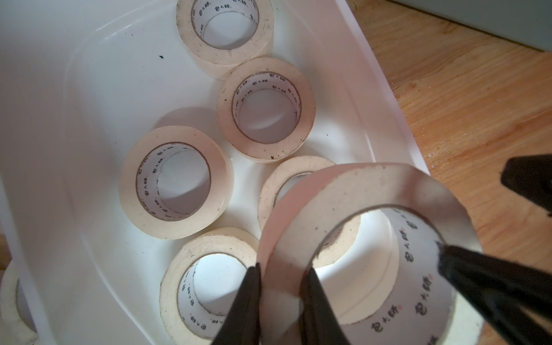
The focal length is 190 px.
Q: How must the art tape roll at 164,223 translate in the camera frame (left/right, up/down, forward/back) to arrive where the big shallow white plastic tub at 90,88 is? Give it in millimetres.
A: left: 119 millimetres / up: 150 millimetres / forward: 43 millimetres
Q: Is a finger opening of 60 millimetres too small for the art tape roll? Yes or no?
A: yes
